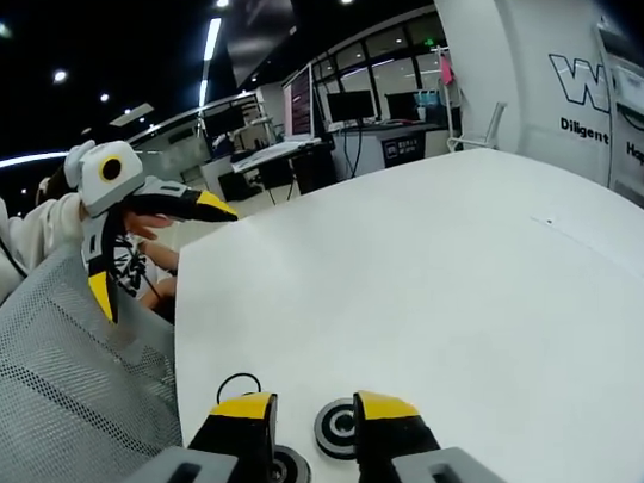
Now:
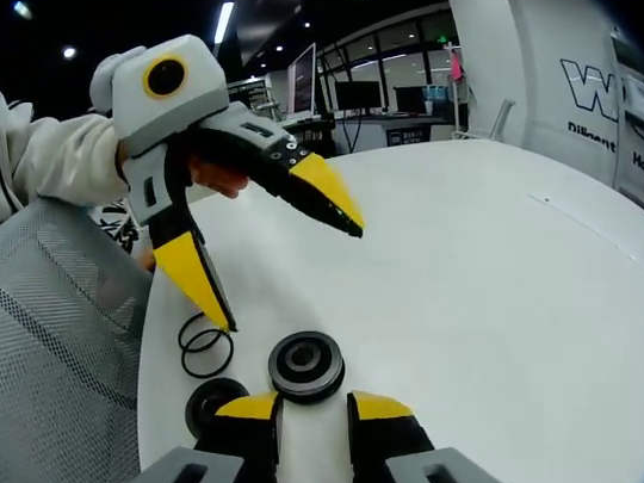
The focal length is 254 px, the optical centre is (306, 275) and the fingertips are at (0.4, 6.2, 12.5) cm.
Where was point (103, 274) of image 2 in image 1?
[125, 329]
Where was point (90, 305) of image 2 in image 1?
[120, 364]
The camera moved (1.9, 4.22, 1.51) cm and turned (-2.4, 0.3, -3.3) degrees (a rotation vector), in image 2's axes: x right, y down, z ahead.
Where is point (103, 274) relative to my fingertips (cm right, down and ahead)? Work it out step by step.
Match in image 1: (125, 329)
Lens distortion: too large to triangulate
Depth ≈ 22.2 cm
Right of the camera ≈ -23.4 cm
Down from the camera ≈ -0.1 cm
Offset = (right, down, depth) - fingertips = (-23.4, -0.1, 22.2) - (0.4, 6.2, 12.5) = (-23.8, -6.3, 9.7) cm
Is that point where the fingertips would close? no
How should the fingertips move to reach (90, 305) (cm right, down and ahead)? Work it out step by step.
Match in image 1: (120, 364)
Lens distortion: too large to triangulate
Depth ≈ 18.5 cm
Right of the camera ≈ -21.9 cm
Down from the camera ≈ 3.0 cm
Offset = (right, down, depth) - fingertips = (-21.9, 3.0, 18.5) - (0.4, 6.2, 12.5) = (-22.3, -3.2, 6.0) cm
Is that point where the fingertips would close? no
